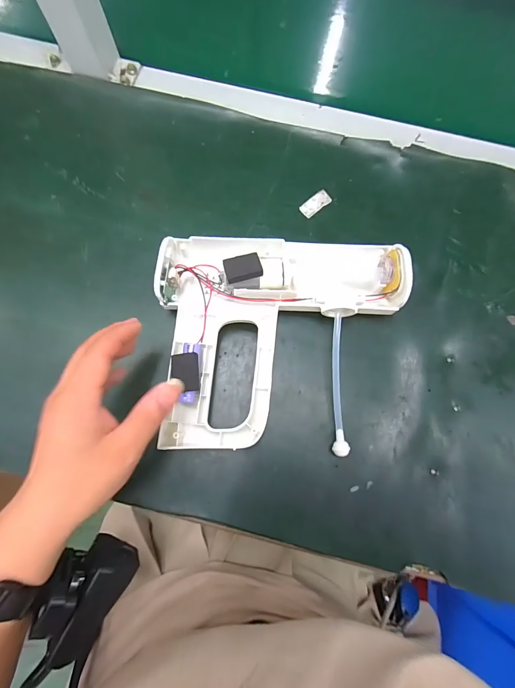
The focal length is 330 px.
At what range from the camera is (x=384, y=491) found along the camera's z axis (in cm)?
28.5

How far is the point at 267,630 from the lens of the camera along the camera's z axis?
18.7 cm

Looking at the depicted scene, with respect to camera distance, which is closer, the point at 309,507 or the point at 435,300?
the point at 309,507

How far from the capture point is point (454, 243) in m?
0.34

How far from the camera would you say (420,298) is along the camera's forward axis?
0.32 meters

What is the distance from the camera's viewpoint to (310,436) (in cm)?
29.4

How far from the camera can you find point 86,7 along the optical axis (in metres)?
0.32

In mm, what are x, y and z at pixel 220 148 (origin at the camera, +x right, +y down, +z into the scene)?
(-40, -208, 354)

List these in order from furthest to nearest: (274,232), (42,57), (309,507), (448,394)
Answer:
(42,57) → (274,232) → (448,394) → (309,507)

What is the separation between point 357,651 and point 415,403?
186 millimetres

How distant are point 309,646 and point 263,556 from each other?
173mm

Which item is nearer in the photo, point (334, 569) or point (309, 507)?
point (309, 507)

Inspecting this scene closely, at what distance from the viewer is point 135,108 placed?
1.202 feet

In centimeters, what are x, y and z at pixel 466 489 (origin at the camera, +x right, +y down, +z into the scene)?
(18.1, 12.6, 28.9)

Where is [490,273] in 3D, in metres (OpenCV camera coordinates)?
(0.230, -0.070, 0.330)

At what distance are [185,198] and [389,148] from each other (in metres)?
0.22

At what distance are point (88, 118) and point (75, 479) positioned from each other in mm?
374

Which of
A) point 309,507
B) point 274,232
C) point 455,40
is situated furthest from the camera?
point 455,40

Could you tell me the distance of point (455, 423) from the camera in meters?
0.30

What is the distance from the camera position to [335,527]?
276mm

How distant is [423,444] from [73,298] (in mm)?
349

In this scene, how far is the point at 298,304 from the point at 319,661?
233 millimetres

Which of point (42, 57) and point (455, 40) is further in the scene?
point (455, 40)
